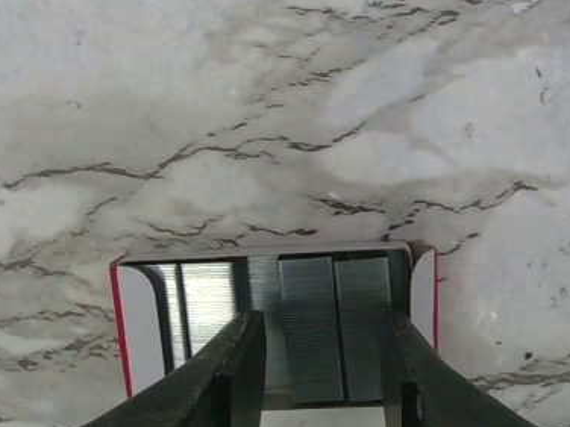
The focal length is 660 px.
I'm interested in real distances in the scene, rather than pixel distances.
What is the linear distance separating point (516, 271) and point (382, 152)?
0.141 ft

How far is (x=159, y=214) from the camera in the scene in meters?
0.159

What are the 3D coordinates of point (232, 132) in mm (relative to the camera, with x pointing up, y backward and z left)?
(18, -153, 11)

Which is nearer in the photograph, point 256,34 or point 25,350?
point 256,34

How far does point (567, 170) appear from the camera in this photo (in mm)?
146

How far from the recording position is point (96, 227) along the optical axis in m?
0.162

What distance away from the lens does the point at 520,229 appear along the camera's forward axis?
15.0 cm

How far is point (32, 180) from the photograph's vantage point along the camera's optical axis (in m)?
0.161

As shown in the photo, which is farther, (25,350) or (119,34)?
(25,350)

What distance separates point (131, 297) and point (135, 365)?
1.7cm

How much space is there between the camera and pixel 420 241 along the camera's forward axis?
153mm

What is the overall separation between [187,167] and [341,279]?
0.145 ft

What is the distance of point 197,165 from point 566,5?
89 mm

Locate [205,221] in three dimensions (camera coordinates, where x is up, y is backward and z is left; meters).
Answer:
(-0.002, -0.158, 0.018)

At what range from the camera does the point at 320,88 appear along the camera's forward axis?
148mm

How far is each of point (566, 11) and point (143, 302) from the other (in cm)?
11.6

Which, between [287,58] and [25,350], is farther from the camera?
[25,350]

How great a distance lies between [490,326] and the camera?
156 millimetres

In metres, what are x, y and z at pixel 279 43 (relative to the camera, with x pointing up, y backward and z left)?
(0.037, -0.147, 0.001)

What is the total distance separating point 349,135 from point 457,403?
77 millimetres

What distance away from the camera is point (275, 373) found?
157mm
